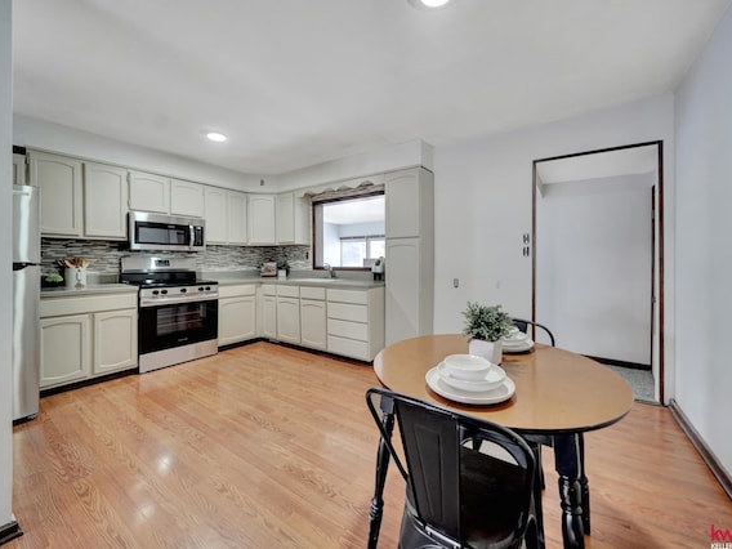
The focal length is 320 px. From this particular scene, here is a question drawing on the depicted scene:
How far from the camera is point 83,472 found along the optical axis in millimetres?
1853

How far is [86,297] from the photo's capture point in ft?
10.1

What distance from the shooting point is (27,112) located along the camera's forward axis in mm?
2934

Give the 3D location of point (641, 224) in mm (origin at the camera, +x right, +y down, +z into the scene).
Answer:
(2917, -523, 3197)

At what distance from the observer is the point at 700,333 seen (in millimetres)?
1861

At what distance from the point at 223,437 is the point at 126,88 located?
2.60m

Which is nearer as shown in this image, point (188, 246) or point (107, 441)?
point (107, 441)

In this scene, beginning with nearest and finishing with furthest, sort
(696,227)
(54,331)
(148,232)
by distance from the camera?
(696,227) < (54,331) < (148,232)

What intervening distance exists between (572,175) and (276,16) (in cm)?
338

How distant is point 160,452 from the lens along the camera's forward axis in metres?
2.01

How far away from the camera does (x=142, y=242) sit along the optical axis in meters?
3.65

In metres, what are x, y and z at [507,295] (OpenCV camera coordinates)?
(1.40, 0.21, 3.05)

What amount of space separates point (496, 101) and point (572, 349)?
9.59 feet

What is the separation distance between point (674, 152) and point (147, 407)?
14.8ft

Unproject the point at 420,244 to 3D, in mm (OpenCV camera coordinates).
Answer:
(599, -321, 3366)

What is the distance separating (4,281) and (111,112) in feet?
6.92

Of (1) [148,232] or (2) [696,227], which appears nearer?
(2) [696,227]

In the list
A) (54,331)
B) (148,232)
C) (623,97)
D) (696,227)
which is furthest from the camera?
(148,232)

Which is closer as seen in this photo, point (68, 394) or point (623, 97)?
point (623, 97)

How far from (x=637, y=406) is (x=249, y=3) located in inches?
146

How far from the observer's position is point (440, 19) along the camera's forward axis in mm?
1647

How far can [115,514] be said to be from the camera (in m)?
1.54

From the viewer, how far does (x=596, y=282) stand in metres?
3.48
